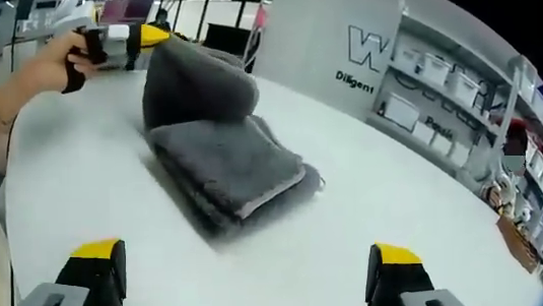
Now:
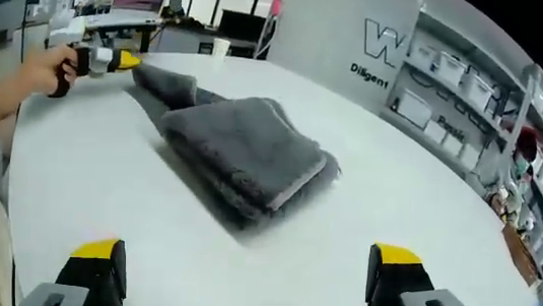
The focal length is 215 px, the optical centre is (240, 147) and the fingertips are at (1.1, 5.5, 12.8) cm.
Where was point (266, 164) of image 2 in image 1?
[243, 176]
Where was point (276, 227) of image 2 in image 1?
[249, 235]
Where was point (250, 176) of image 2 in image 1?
[220, 186]
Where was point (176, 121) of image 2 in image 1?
[162, 136]
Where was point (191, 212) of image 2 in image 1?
[171, 221]
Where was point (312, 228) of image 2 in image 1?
[288, 236]
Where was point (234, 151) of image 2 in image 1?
[212, 164]
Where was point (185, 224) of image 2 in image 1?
[166, 231]
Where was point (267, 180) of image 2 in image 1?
[238, 190]
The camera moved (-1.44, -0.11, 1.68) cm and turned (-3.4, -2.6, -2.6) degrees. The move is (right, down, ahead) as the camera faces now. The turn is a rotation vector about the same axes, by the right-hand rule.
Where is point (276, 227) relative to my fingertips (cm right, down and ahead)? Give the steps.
Same point in image 1: (249, 235)
Lens distortion: too large to triangulate
Depth by eye ≈ 19.8 cm
Right of the camera ≈ 3.5 cm
Down from the camera ≈ 7.7 cm
Offset = (right, down, depth) - fingertips = (3.5, 7.7, 19.8) - (1.1, 5.5, 12.8) = (2.4, 2.2, 7.0) cm
Is that point where the fingertips would close? no
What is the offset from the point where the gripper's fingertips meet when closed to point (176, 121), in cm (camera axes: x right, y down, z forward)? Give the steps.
Same point in image 1: (162, 136)
Lens distortion: small
Corrected for the turn = (162, 136) rotated by (3.4, 2.6, 2.6) degrees = (173, 120)
Parallax in x = 173 - 176 = -3 px, too small to triangulate
Depth by eye ≈ 22.9 cm
Right of the camera ≈ -7.1 cm
Down from the camera ≈ -2.9 cm
Offset = (right, down, depth) - fingertips = (-7.1, -2.9, 22.9) - (1.1, 5.5, 12.8) = (-8.2, -8.4, 10.1) cm
Is that point where the fingertips would close? no
